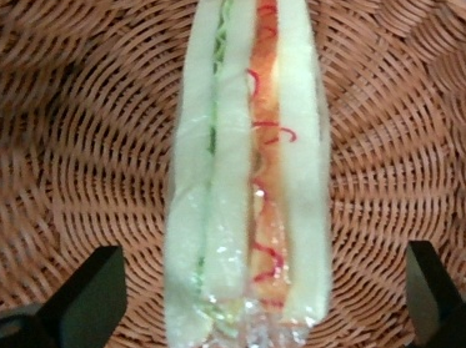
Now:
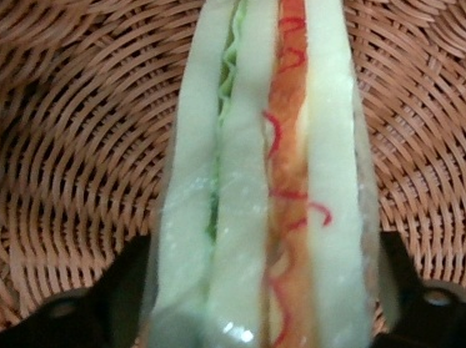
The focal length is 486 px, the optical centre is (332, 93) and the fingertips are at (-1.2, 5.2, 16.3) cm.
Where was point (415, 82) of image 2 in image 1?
[368, 58]
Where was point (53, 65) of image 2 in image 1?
[85, 50]
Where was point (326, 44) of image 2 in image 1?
[292, 21]
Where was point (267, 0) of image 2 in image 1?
out of view
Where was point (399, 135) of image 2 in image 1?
[355, 99]
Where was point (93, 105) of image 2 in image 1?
[115, 80]
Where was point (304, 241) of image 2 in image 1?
[276, 151]
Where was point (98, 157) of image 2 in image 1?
[119, 122]
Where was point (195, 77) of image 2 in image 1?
[196, 50]
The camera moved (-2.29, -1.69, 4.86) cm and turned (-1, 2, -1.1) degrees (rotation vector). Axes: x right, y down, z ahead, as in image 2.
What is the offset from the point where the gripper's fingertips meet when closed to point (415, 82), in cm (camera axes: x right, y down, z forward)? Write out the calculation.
In image 1: (368, 58)
Lens distortion: small
Without the rotation = (368, 58) rotated by (1, -2, 1.1) degrees = (352, 50)
Shift in x = 352 - 415 = -63 px
Pixels from centre = 352 - 332 = 20 px
Depth = (focal length * move right - pixels from centre * move ahead) / shift = (486 * (-2.29) - 20 * 4.86) / (-63) = (-1112.94 - 97.2) / (-63) = -1210.14 / (-63) = 19.2 cm
Right of the camera = (x - centre x) * depth / focal length = (415 - 332) * 19.2 / 486 = 3.3 cm
Down from the camera = (y - centre y) * depth / focal length = (82 - 93) * 19.2 / 486 = -0.4 cm
Offset = (right, down, depth) - fingertips = (3.3, -0.4, 19.2) - (-1.2, 5.2, 16.3) = (4.5, -5.6, 2.9) cm
Between the fingers? no
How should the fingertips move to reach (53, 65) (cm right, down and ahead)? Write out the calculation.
In image 1: (85, 50)
Lens distortion: small
Without the rotation = (85, 50) rotated by (1, -2, 1.1) degrees = (64, 36)
Shift in y = 36 - 65 = -29 px
Pixels from centre = 36 - 93 = -57 px
Depth = (focal length * move down - pixels from centre * move ahead) / shift = (486 * (-1.69) - (-57) * 4.86) / (-29) = (-821.34 - (-277.02)) / (-29) = -544.32 / (-29) = 18.8 cm
Right of the camera = (x - centre x) * depth / focal length = (53 - 332) * 18.8 / 486 = -10.8 cm
Down from the camera = (y - centre y) * depth / focal length = (65 - 93) * 18.8 / 486 = -1.1 cm
Offset = (right, down, depth) - fingertips = (-10.8, -1.1, 18.8) - (-1.2, 5.2, 16.3) = (-9.6, -6.3, 2.5) cm
Between the fingers? no
